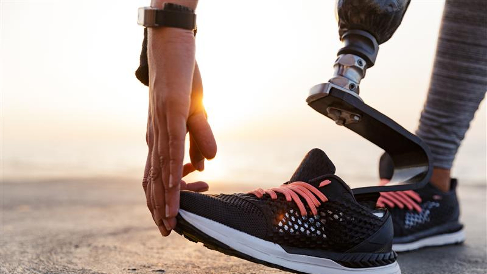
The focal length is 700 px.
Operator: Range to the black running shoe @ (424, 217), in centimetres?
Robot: Relative to the camera, the black running shoe @ (424, 217) sits at a depth of 107.4 centimetres.
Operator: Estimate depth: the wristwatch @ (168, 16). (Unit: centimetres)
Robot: The z-distance from the camera to the wristwatch @ (168, 16) is 72.0 centimetres.
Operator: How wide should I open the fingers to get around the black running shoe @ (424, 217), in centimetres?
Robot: A grasp on the black running shoe @ (424, 217) requires a jaw opening of about 10.0 centimetres.
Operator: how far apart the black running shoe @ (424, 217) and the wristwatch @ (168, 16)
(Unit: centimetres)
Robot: From the black running shoe @ (424, 217) to the wristwatch @ (168, 16) it is 55.9 centimetres.
